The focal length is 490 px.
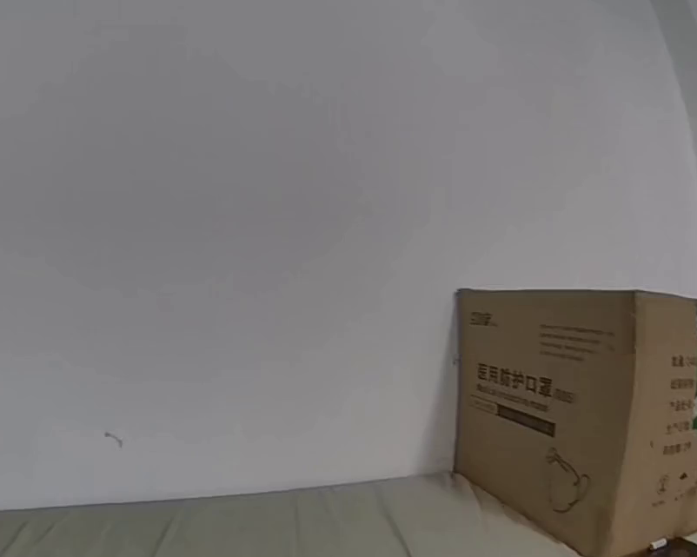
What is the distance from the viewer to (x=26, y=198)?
3.242 feet

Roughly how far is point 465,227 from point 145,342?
0.902m

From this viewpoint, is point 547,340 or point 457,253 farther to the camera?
point 457,253

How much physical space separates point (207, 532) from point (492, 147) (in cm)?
127.4

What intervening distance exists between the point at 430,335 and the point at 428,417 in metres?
0.216

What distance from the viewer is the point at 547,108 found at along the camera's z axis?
60.54 inches

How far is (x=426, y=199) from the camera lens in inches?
53.33

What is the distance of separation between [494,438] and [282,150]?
86.2 cm

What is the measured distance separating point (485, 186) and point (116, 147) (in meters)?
0.981

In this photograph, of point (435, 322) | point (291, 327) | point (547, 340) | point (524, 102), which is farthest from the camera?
point (524, 102)

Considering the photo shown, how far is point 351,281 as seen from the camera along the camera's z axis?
1.260 metres

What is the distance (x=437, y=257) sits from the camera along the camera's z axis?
135.5 cm

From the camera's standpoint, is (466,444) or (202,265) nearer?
(202,265)

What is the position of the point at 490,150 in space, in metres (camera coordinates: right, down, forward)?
(0.429, -0.378, 1.443)

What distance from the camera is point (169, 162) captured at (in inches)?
44.09

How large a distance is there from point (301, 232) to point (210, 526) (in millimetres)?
715

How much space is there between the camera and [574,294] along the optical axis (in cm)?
97.5

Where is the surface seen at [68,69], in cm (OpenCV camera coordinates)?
(-62.6, -56.3, 105.1)

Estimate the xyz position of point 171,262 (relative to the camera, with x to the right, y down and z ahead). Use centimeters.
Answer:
(-40.1, -4.4, 110.1)

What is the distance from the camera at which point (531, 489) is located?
40.64 inches

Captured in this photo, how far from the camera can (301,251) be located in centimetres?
121.7

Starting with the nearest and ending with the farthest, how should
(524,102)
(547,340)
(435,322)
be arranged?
1. (547,340)
2. (435,322)
3. (524,102)

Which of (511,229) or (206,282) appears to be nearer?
(206,282)
